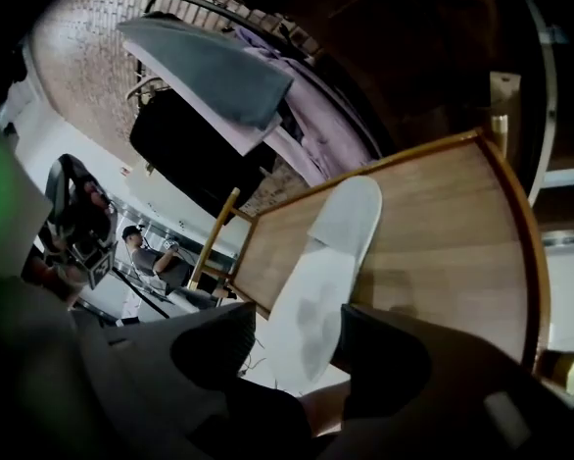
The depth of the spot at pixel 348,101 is 278 millimeters.
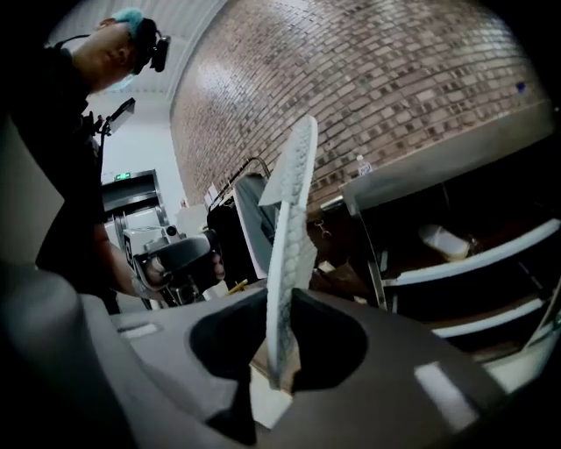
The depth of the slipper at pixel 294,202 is 104 millimeters.
